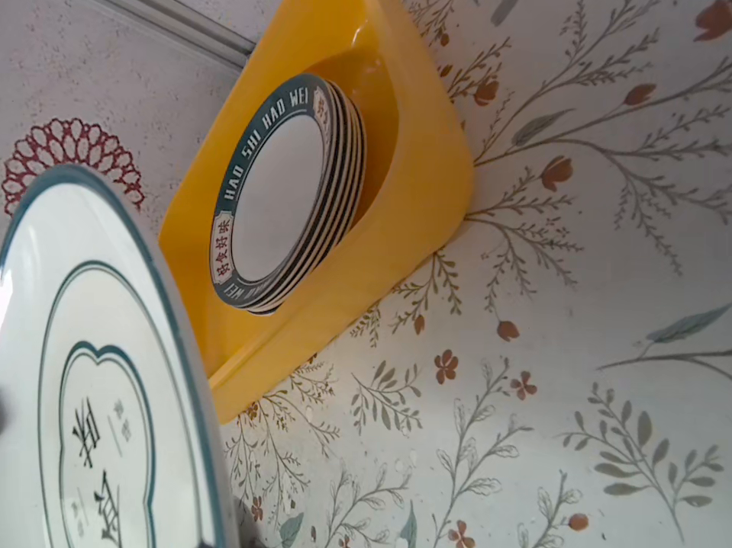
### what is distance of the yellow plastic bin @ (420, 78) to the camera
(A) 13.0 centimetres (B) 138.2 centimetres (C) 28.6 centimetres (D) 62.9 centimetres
C

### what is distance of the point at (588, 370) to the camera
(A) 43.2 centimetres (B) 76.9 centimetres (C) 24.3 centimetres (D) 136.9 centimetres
C

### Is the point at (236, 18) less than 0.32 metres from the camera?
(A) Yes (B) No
B

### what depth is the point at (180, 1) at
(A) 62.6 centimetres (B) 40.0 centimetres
A

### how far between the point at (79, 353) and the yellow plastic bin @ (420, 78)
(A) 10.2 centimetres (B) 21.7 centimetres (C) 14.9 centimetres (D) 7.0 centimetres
B

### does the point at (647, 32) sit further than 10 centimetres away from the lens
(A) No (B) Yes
B

